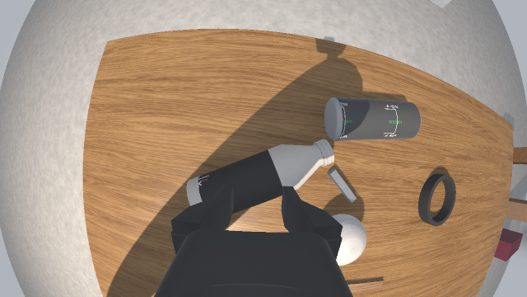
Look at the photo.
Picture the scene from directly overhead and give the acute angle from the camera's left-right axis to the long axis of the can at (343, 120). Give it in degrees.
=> 2
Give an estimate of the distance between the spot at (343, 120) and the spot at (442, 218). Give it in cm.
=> 28
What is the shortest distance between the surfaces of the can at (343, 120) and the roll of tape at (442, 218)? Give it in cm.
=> 10
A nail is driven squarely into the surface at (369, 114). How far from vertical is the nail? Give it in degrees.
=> 3
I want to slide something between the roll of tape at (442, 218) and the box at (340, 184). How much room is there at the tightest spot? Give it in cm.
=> 14
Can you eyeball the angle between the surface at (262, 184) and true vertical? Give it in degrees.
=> 83
